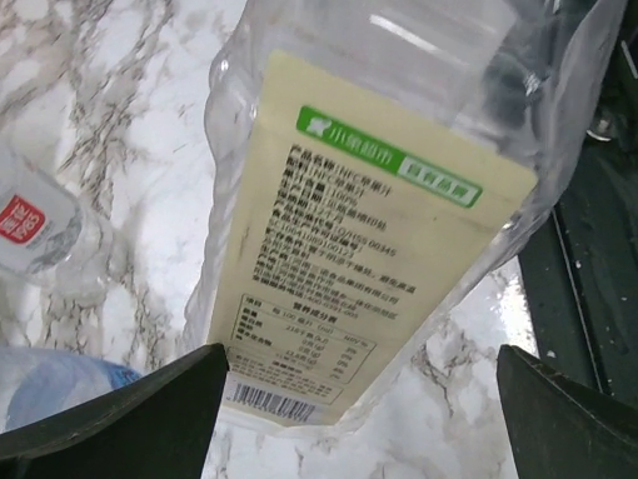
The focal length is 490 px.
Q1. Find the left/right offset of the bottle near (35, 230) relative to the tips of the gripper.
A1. 199 mm left

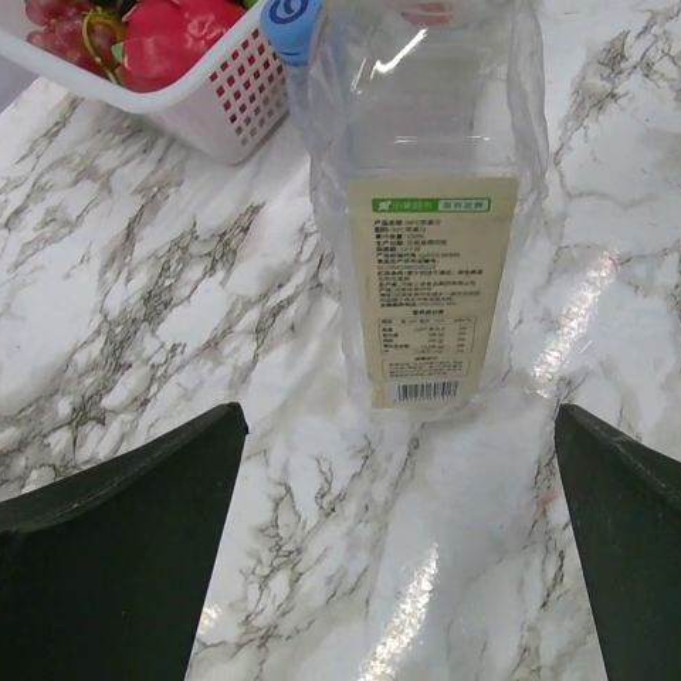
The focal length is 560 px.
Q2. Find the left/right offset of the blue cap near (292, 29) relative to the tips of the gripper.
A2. 50 mm left

